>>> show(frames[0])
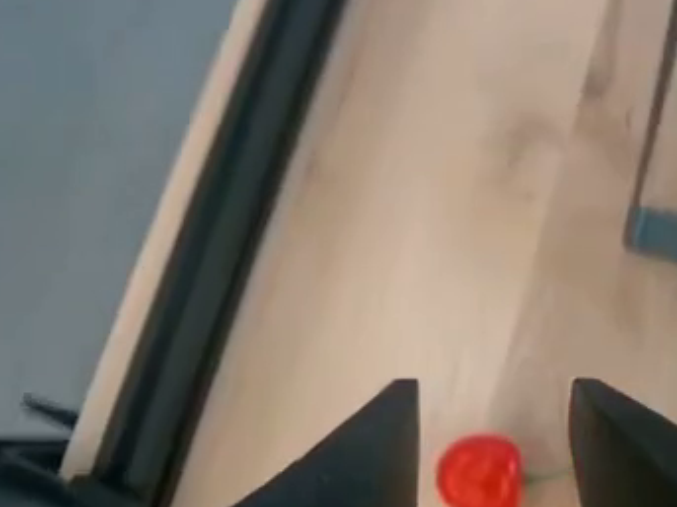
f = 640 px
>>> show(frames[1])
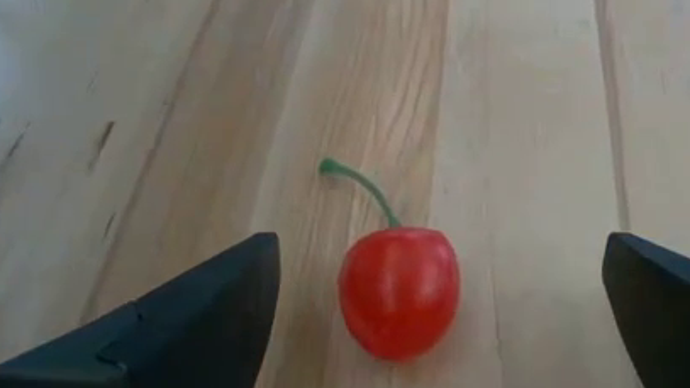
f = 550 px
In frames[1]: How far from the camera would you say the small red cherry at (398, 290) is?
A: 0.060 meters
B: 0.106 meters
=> B
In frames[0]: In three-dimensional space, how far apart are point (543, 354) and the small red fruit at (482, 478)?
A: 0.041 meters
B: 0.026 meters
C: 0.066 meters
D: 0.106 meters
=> A
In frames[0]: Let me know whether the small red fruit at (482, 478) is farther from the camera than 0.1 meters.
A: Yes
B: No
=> A
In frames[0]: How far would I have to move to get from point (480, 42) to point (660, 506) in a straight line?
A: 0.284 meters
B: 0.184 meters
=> B
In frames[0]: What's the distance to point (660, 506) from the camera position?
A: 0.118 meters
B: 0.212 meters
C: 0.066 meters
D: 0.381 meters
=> C
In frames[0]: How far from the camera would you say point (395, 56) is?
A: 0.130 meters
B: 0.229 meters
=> B
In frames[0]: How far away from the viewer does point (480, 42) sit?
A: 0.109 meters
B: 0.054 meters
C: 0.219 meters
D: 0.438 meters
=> C
